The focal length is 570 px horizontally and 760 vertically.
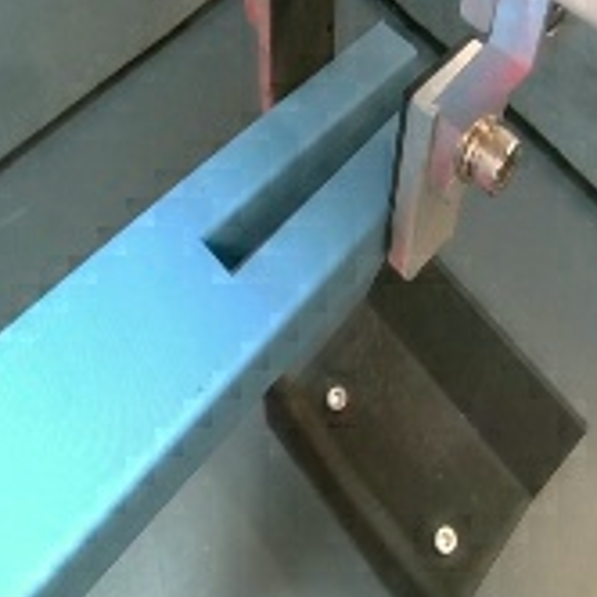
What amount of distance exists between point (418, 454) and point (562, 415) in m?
0.072

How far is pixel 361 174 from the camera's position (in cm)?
13.7

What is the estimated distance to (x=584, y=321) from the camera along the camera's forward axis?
1.068 ft

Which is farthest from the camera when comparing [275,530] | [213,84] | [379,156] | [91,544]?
[213,84]

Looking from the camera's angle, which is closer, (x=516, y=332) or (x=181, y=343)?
(x=181, y=343)

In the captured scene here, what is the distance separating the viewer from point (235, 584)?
278 millimetres

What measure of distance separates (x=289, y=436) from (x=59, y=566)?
0.201 m

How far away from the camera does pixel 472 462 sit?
0.290m

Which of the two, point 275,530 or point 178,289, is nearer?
point 178,289

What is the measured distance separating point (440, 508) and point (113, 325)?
0.703 feet

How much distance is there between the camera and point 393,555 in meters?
0.228

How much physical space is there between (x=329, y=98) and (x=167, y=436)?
0.265ft

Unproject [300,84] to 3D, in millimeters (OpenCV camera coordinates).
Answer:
(1, -44, 153)

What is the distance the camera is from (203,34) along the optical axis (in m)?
0.406

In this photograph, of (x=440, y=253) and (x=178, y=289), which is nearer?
(x=178, y=289)

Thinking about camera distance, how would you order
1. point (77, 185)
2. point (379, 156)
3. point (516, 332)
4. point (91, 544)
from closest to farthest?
point (91, 544), point (379, 156), point (516, 332), point (77, 185)

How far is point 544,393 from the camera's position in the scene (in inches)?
10.74

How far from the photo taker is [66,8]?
36.2 centimetres

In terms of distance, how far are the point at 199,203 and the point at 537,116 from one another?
30.1 cm

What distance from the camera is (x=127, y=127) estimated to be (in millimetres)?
377

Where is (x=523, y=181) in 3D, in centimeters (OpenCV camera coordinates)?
(14.6, -5.7, 36.1)

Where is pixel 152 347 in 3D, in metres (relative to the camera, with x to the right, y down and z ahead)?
(-0.028, 0.007, 0.112)
